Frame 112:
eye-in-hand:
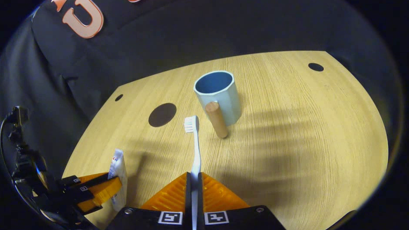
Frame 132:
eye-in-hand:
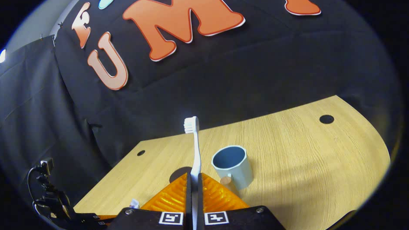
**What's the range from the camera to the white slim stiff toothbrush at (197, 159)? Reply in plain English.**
The depth at the white slim stiff toothbrush at (197, 159) is 15.4 centimeters.

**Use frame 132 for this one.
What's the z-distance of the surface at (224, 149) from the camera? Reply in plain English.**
Looking through the camera, the surface at (224, 149) is about 30.5 centimeters away.

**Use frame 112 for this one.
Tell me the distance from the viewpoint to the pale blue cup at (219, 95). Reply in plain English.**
The depth at the pale blue cup at (219, 95) is 24.2 centimeters.

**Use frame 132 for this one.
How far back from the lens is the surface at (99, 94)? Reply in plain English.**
The camera is separated from the surface at (99, 94) by 66.2 centimeters.

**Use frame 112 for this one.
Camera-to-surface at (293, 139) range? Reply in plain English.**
The distance from the camera to the surface at (293, 139) comes out to 24.1 centimeters.

